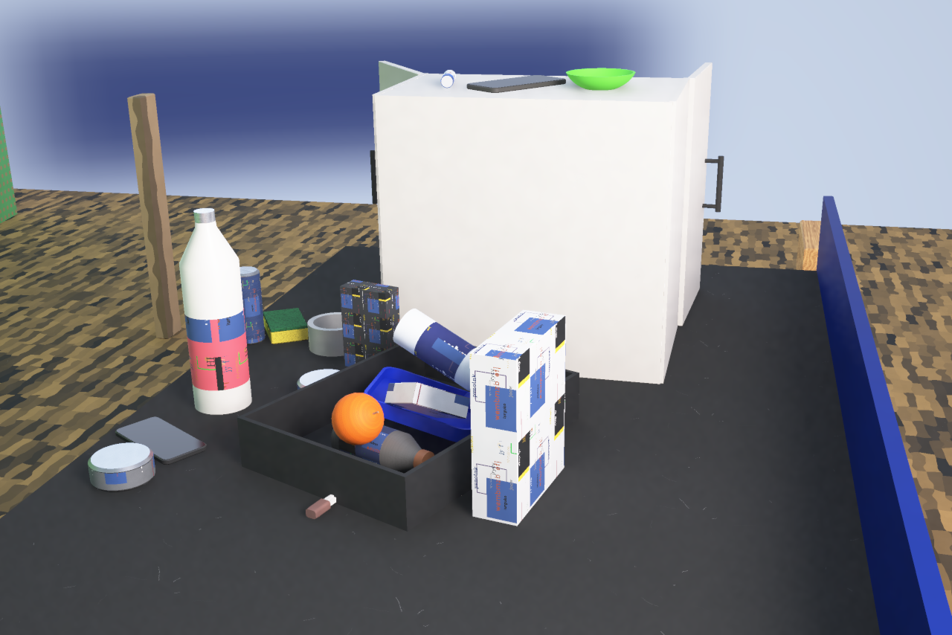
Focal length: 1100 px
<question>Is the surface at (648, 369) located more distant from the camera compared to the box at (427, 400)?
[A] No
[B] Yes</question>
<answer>[B]</answer>
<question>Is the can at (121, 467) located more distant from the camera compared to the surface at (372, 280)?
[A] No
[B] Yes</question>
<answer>[A]</answer>
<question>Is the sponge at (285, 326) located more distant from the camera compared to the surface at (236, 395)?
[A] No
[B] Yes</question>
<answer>[B]</answer>
